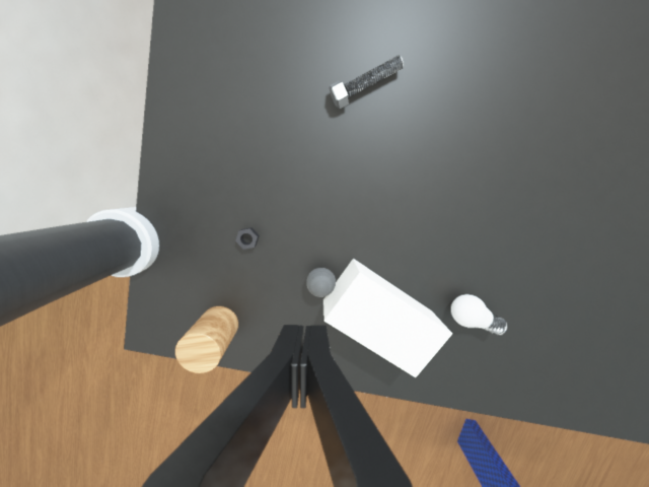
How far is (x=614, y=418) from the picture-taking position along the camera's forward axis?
0.448 m

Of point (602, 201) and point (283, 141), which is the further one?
point (602, 201)

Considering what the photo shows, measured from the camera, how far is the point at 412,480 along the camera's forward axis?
1.596m

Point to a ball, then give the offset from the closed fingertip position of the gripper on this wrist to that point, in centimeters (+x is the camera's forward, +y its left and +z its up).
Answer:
[320, 282], offset (20.5, -0.6, 0.2)

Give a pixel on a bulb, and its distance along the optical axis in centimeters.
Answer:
(477, 315), 35.7 centimeters

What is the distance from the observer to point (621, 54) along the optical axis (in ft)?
1.107

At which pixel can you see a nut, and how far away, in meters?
(241,239), 0.366 meters

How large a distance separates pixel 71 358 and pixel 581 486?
118.12 inches

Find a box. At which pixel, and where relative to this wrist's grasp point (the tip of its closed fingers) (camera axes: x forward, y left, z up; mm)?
(384, 319), offset (189, -85, -40)

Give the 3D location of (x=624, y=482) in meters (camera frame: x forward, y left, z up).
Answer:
(1.635, -1.816, -1.447)

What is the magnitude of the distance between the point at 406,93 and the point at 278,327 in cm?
36.3

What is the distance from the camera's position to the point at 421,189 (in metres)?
0.365

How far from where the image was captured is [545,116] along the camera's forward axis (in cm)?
35.0

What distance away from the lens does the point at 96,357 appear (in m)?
1.390

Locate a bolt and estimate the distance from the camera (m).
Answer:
(363, 81), 0.320 m

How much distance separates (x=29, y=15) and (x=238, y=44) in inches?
14.39

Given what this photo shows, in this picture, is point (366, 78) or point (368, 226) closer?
point (366, 78)

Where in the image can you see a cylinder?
[207,340]

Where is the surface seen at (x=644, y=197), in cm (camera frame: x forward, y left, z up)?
(37.4, -44.4, 6.4)

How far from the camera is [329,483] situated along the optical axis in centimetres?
158.6

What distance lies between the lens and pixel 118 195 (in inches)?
26.27

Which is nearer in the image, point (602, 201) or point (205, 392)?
point (602, 201)

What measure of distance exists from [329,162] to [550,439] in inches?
85.07
